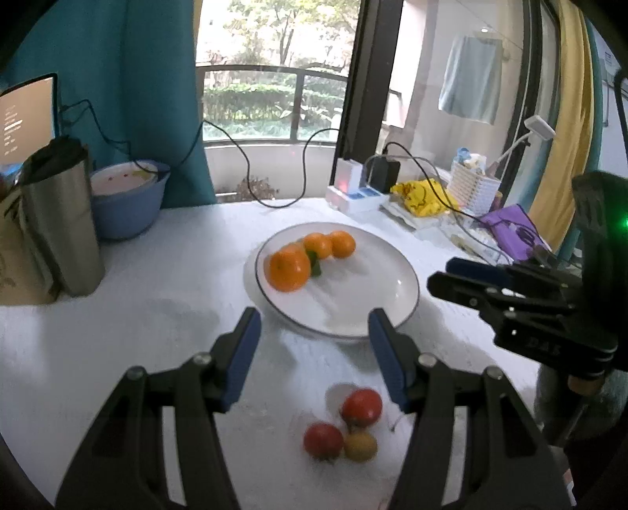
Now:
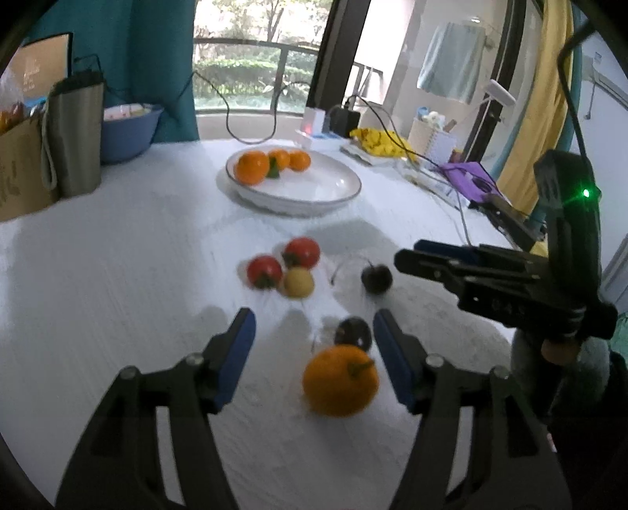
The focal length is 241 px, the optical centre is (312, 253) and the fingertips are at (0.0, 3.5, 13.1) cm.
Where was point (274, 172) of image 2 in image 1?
[315, 269]
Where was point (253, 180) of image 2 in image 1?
[291, 287]
